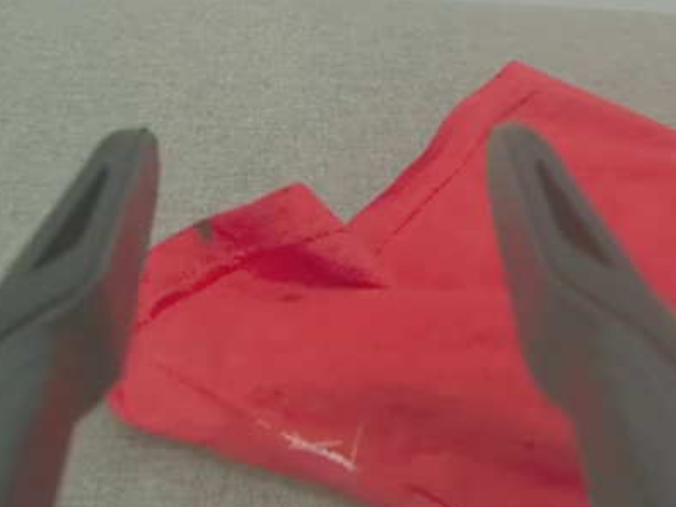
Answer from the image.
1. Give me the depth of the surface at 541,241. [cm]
8.5
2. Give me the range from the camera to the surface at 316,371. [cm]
21.6
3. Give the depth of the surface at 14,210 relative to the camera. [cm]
28.2
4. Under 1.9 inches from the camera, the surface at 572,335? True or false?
False
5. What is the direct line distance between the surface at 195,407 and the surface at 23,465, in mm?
146
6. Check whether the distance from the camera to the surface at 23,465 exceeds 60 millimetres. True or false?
True
